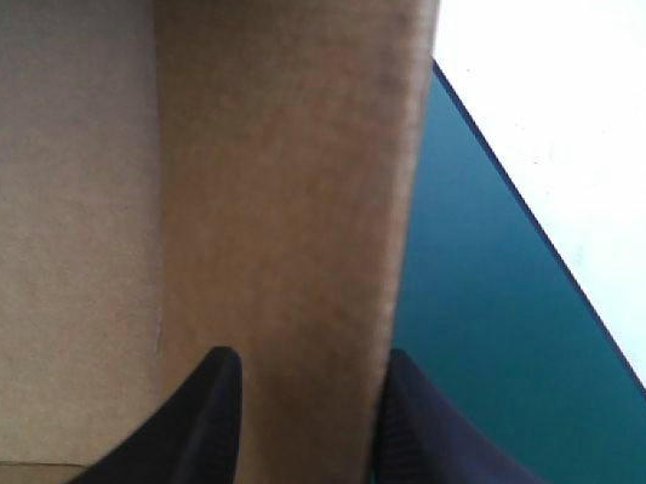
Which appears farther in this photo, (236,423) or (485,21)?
(485,21)

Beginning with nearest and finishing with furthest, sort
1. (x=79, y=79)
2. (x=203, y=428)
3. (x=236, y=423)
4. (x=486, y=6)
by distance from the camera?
(x=203, y=428)
(x=236, y=423)
(x=79, y=79)
(x=486, y=6)

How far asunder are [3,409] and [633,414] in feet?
0.81

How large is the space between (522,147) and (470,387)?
99mm

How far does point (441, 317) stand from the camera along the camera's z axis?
0.790 ft

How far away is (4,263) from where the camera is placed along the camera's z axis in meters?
0.20

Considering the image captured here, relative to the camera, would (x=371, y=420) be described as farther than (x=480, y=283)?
No

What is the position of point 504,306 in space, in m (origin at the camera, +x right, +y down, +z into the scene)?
(0.072, 0.026, 0.243)

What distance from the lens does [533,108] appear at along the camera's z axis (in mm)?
242

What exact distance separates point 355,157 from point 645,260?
7.80 inches

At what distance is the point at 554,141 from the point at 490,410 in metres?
0.11

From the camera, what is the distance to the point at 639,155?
0.25m

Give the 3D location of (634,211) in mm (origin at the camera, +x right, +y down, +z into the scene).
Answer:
(128, -13, 253)

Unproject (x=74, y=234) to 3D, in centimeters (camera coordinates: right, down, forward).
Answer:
(-8.4, -0.2, 20.0)

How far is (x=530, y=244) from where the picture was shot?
24.1cm

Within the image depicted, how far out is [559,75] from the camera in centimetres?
24.1

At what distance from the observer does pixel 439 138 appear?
230 millimetres

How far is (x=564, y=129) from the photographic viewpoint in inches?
9.63

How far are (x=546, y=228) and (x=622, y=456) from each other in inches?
4.02

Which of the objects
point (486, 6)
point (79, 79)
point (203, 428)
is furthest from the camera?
point (486, 6)

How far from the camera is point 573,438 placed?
0.839 feet

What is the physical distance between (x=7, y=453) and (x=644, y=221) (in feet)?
0.87
